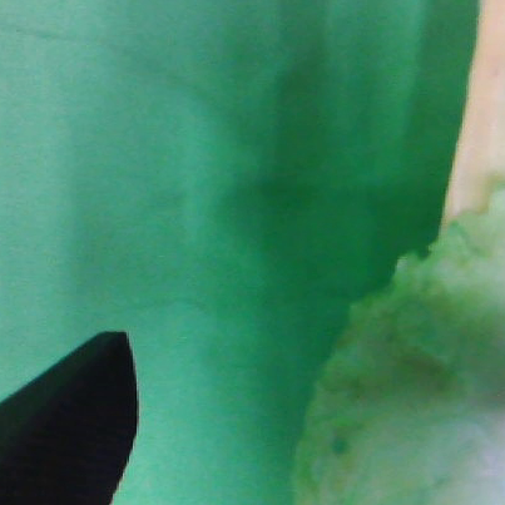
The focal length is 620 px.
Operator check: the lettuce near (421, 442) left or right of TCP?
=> Right.
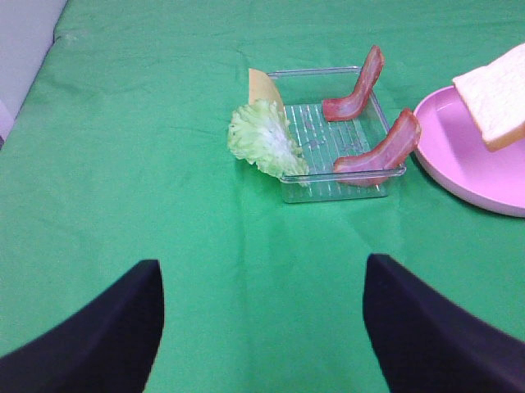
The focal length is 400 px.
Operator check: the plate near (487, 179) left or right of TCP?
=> Right.
